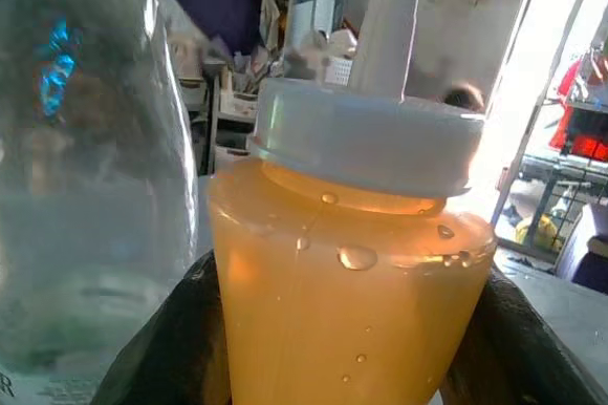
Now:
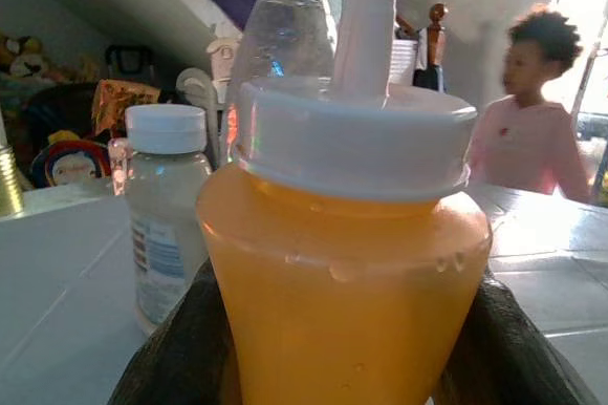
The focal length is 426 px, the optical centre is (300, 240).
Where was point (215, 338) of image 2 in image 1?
on the gripper
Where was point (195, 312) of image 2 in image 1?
on the gripper
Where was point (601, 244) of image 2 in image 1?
hidden
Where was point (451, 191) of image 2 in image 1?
on the gripper
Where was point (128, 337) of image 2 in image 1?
out of view
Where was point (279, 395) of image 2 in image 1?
moved
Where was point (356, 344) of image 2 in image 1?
moved
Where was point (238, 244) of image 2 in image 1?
moved
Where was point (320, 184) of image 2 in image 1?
moved
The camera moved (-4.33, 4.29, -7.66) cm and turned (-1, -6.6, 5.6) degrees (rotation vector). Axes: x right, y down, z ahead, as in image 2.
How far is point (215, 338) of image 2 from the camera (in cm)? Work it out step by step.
Same point in image 1: it moves with the camera, so can't triangulate
Depth ≈ 6.1 cm
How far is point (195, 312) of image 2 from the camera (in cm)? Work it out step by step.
Same point in image 1: it moves with the camera, so can't triangulate
Depth ≈ 6.4 cm
